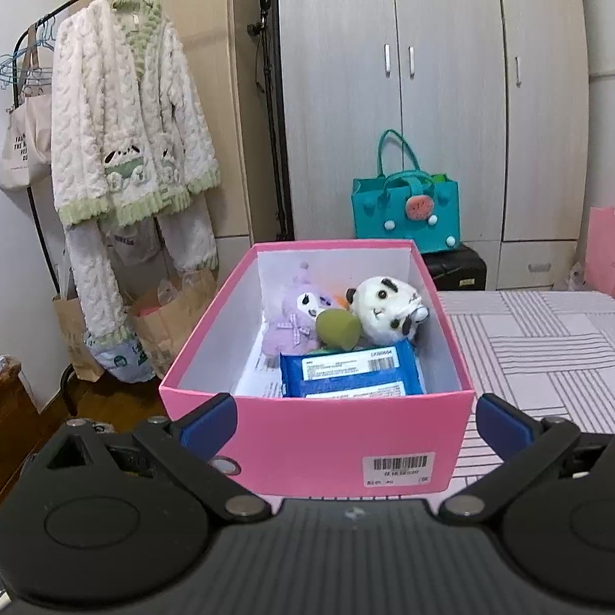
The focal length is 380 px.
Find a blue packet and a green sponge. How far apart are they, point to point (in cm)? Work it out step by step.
Blue packet: pixel (383, 372), depth: about 34.7 cm
Green sponge: pixel (336, 327), depth: about 36.6 cm
Gap across the image: about 6.1 cm
Depth gap = 36.6 - 34.7 = 1.9 cm
Straight-line distance = sqrt(gap across the image^2 + depth gap^2) = sqrt(6.1^2 + 1.9^2) = 6.4 cm
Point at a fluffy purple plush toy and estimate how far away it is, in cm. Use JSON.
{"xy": [292, 329], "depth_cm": 39.1}
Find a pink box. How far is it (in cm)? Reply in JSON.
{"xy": [292, 447], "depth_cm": 23.4}
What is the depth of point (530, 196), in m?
1.149
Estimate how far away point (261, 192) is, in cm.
129.4
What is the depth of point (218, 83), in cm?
100.8
